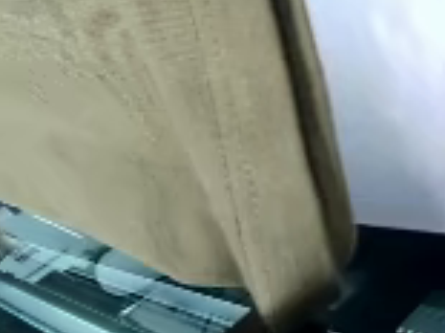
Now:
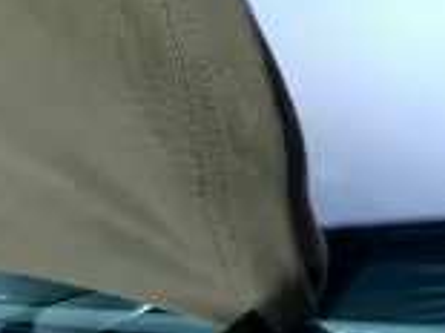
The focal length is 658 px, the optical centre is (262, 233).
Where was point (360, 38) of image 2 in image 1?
out of view
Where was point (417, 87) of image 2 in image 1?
out of view
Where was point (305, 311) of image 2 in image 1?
on the gripper
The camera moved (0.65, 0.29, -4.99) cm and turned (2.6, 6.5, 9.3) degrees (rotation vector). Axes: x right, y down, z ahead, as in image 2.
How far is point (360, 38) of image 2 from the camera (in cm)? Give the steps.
Match in image 1: out of view, so can't triangulate
Depth ≈ 13.6 cm
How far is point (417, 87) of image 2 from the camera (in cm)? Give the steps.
Match in image 1: out of view, so can't triangulate
Depth ≈ 13.7 cm
